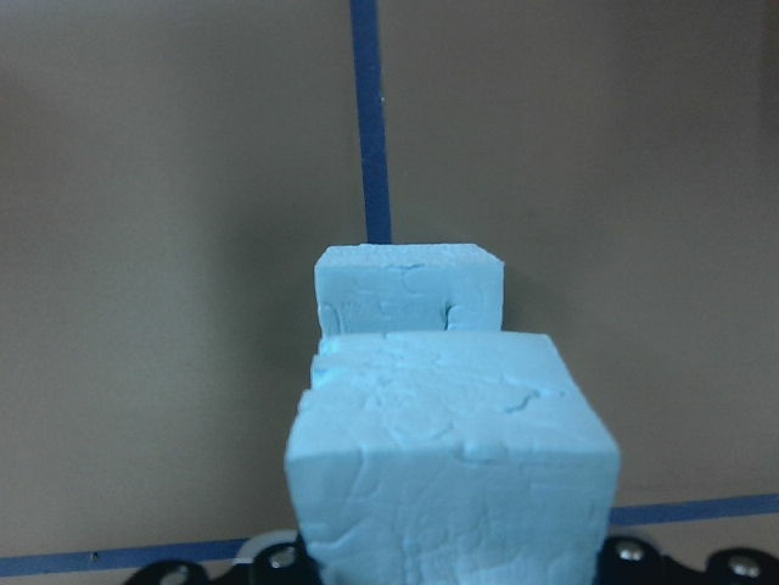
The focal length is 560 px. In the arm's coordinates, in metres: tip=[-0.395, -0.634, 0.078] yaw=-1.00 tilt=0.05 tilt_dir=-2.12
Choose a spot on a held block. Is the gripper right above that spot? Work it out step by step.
Held block: pixel (453, 469)
Going straight down, the gripper lands at: (418, 399)
Gap right in the picture ≈ -0.001 m
Gap up in the picture ≈ 0.034 m (as if seen from straight overhead; perspective puts the point's pixel below the landing spot)
Picture right, in the arm's axes = (cos(yaw), sin(yaw)) = (cos(-1.00), sin(-1.00)) = (0.540, -0.841)
Picture up, in the arm's axes = (-sin(yaw), cos(yaw)) = (0.841, 0.540)
Move = gap right × picture right + gap up × picture up = -0.001 × (0.540, -0.841) + 0.034 × (0.841, 0.540) = (0.028, 0.019) m
Goal = tip + move = (-0.395, -0.634) + (0.028, 0.019) = (-0.367, -0.615) m
Distance to move = √(0.028² + 0.019²) = 0.034 m
Lined up (within 0.02 m)? 0.034 ≥ 0.02, so no
